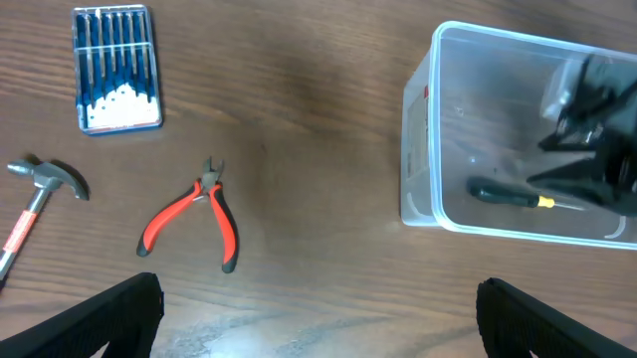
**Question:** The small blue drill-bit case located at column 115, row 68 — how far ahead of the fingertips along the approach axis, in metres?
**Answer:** 0.264 m

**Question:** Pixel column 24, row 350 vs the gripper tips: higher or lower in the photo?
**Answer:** lower

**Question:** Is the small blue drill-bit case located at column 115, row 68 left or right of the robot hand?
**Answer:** left

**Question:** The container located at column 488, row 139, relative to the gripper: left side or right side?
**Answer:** right

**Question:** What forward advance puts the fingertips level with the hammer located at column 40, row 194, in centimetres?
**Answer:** 17.8 cm

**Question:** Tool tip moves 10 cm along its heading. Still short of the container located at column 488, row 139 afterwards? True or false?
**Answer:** true

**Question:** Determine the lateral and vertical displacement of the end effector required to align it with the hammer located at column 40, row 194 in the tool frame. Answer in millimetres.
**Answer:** left: 249 mm, then down: 65 mm

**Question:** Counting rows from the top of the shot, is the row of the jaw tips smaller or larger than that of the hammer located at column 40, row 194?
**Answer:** larger

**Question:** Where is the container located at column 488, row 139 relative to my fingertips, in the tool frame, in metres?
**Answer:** right: 0.193 m, then down: 0.050 m, then forward: 0.283 m

